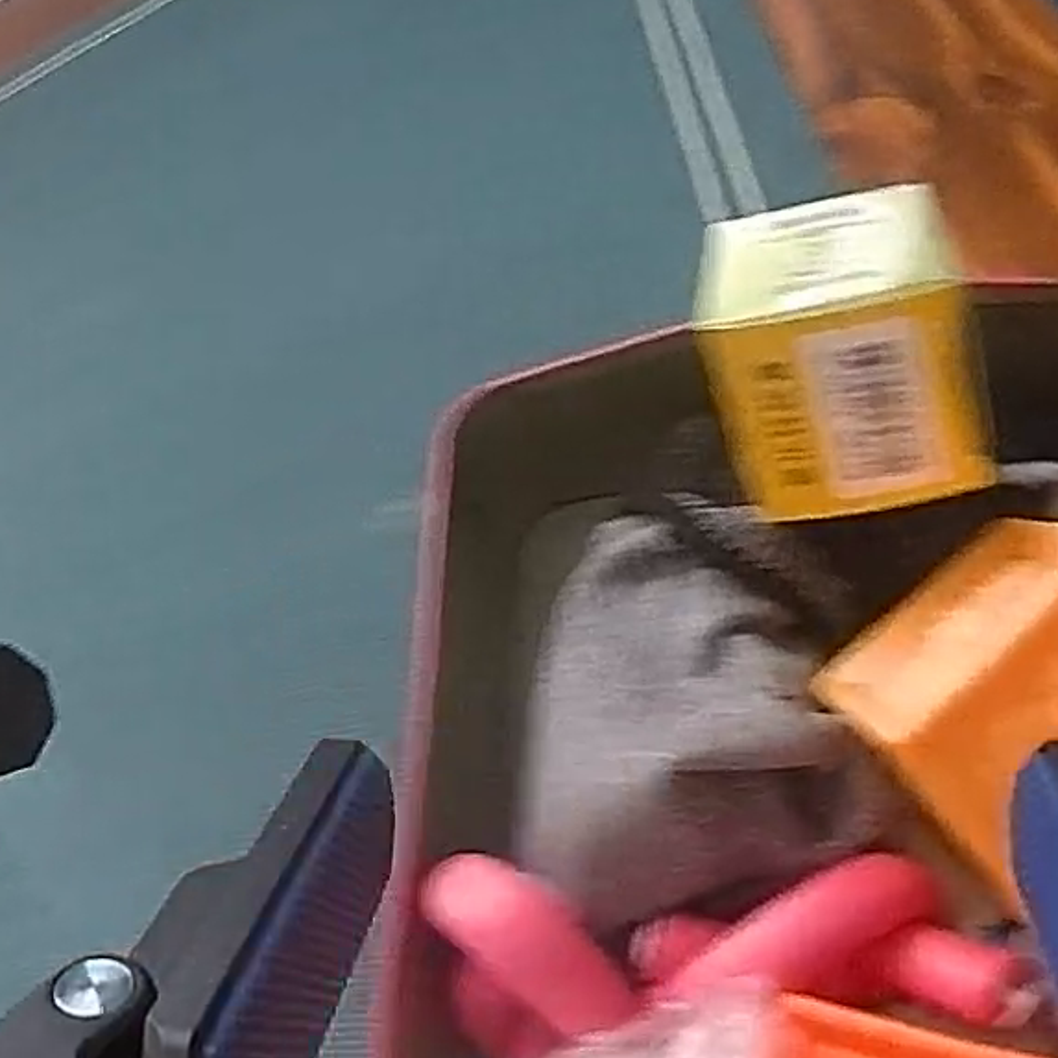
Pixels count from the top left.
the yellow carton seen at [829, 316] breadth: 4.6 cm
